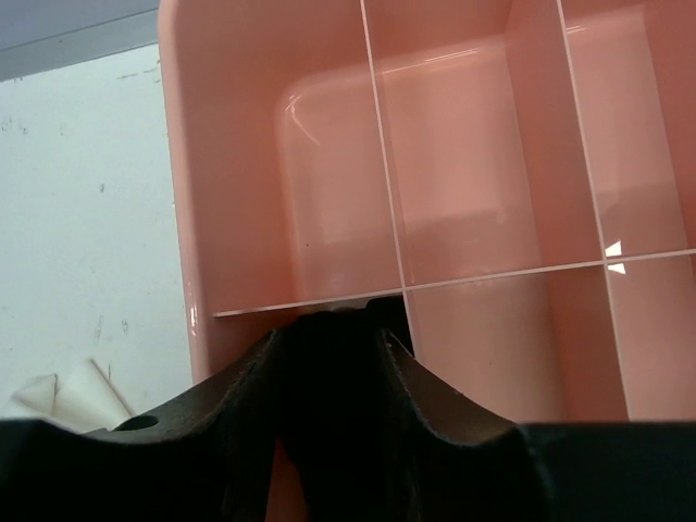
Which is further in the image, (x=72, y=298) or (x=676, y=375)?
(x=72, y=298)

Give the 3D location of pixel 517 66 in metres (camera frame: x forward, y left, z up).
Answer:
(0.187, -0.072, 0.088)

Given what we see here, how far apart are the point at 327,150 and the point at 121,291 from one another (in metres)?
0.13

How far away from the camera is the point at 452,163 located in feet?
0.65

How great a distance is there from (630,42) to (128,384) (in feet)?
0.95

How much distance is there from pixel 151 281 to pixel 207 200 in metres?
0.10

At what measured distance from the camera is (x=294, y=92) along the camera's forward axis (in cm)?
21.0

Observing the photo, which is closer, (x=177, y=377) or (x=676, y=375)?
(x=676, y=375)

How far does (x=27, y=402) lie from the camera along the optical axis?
21.8cm

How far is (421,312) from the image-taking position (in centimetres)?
19.5

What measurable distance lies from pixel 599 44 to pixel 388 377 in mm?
183

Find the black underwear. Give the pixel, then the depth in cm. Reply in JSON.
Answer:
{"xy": [332, 375], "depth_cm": 17.4}

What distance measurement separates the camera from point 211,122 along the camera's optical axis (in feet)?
0.48

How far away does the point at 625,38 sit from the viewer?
0.610ft

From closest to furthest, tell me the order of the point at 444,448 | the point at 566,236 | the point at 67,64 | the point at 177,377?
the point at 444,448, the point at 566,236, the point at 177,377, the point at 67,64

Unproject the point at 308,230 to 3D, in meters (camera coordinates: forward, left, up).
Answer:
(0.206, 0.023, 0.017)

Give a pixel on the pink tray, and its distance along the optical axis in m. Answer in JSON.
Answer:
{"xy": [218, 218], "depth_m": 0.144}

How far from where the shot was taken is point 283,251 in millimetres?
196

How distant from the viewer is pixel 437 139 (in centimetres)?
19.9
